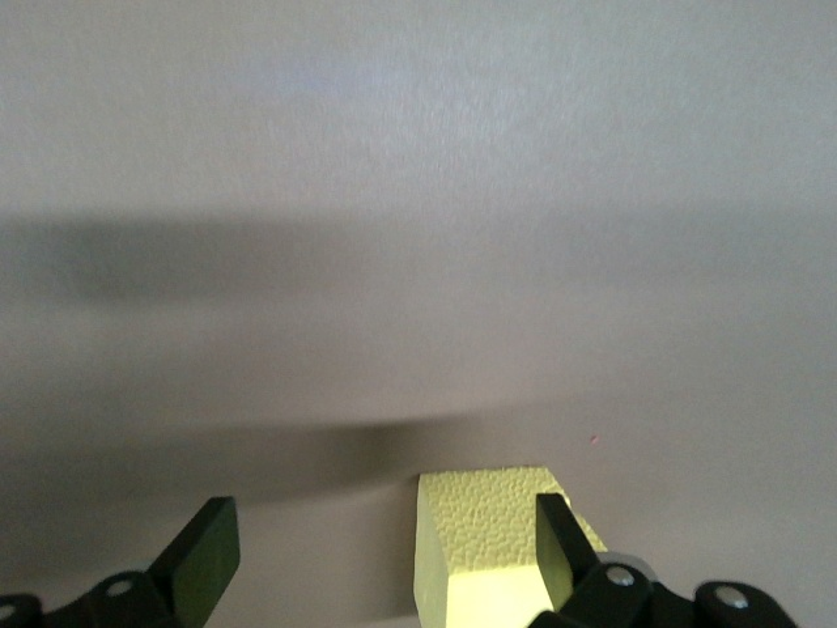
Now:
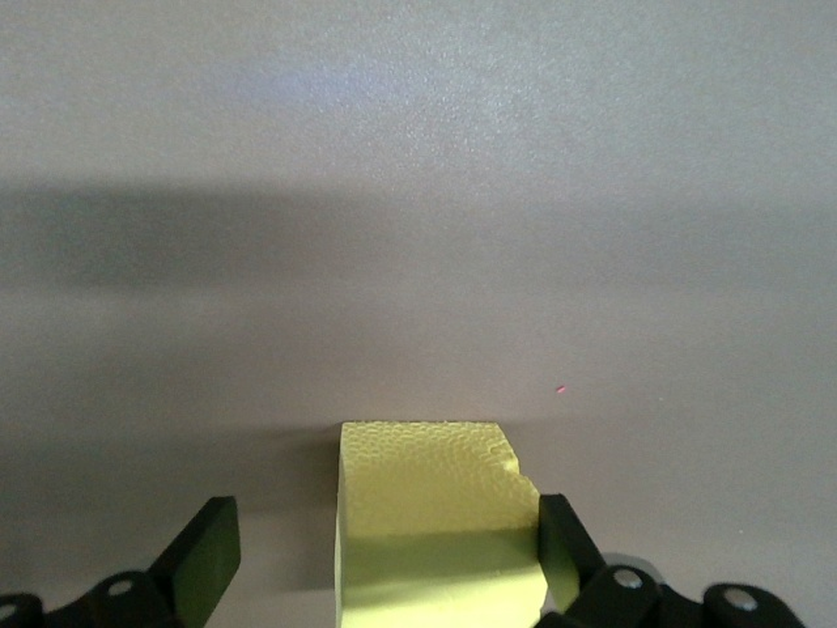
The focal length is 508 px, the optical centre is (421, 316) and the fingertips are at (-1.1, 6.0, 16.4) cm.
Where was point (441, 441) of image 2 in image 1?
[504, 487]
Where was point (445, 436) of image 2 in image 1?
[506, 481]
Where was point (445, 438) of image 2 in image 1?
[506, 484]
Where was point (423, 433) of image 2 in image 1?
[487, 480]
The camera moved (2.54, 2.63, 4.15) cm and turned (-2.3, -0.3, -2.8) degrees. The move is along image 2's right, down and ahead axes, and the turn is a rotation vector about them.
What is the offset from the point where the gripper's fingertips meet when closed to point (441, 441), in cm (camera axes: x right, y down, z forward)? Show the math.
Same point in image 1: (504, 487)
Lens distortion: small
Corrected for the turn = (504, 487) rotated by (2.3, 0.3, 2.8) degrees = (498, 469)
Parallax in x = 498 - 441 = 57 px
Pixels from centre = 498 - 421 = 77 px
Depth = (focal length × move right - pixels from centre × move ahead) / parallax = (508 × 2.54 - 77 × 4.15) / 57 = (1290.32 - 319.55) / 57 = 970.77 / 57 = 17.0 cm
Right of the camera = (x - centre x) × depth / focal length = (441 - 421) × 17.0 / 508 = 0.7 cm
Down from the camera = (y - centre y) × depth / focal length = (441 - 316) × 17.0 / 508 = 4.2 cm
Offset = (right, down, depth) - fingertips = (0.7, 4.2, 17.0) - (-1.1, 6.0, 16.4) = (1.8, -1.8, 0.6) cm
Is that point where the fingertips would close? maybe
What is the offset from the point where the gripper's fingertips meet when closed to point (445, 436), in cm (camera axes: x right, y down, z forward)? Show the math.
Same point in image 1: (506, 481)
Lens distortion: small
Corrected for the turn = (506, 481) rotated by (2.3, 0.3, 2.8) degrees = (500, 463)
Parallax in x = 500 - 445 = 55 px
Pixels from centre = 500 - 421 = 79 px
Depth = (focal length × move right - pixels from centre × move ahead) / parallax = (508 × 2.54 - 79 × 4.15) / 55 = (1290.32 - 327.85) / 55 = 962.47 / 55 = 17.5 cm
Right of the camera = (x - centre x) × depth / focal length = (445 - 421) × 17.5 / 508 = 0.8 cm
Down from the camera = (y - centre y) × depth / focal length = (436 - 316) × 17.5 / 508 = 4.1 cm
Offset = (right, down, depth) - fingertips = (0.8, 4.1, 17.5) - (-1.1, 6.0, 16.4) = (1.9, -1.9, 1.1) cm
Is that point where the fingertips would close? maybe
